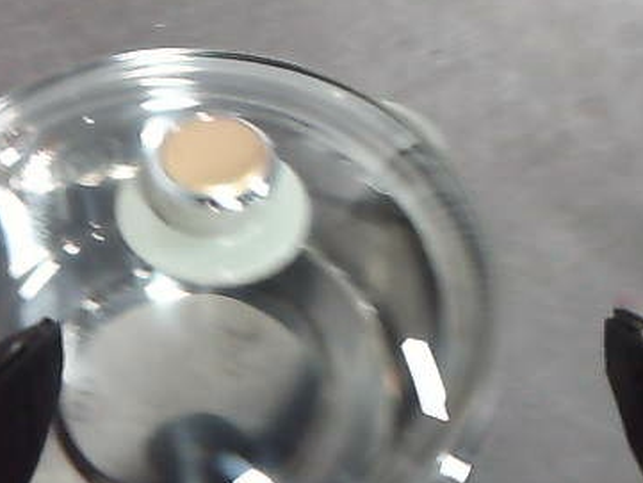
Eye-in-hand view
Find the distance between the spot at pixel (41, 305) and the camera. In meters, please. 0.365 m
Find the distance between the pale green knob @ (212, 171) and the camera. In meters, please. 0.292 m
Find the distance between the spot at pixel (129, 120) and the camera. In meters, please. 0.375 m
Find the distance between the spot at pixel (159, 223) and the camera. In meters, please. 0.302 m
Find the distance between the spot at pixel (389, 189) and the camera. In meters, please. 0.396 m
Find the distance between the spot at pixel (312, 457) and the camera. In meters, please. 0.370 m
